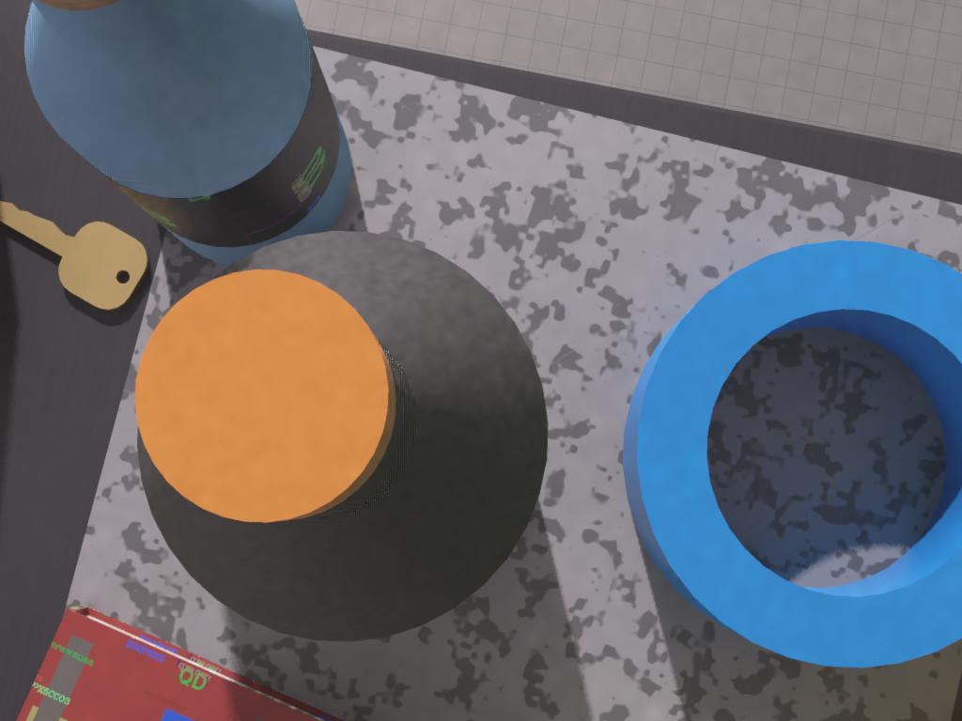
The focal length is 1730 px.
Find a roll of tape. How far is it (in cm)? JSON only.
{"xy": [674, 466], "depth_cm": 45.6}
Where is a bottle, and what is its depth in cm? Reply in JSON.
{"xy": [318, 421], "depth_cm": 20.4}
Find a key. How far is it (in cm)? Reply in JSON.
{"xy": [87, 256], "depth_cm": 50.6}
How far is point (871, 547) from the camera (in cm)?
50.1
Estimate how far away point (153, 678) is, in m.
0.480
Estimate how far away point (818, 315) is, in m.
0.471
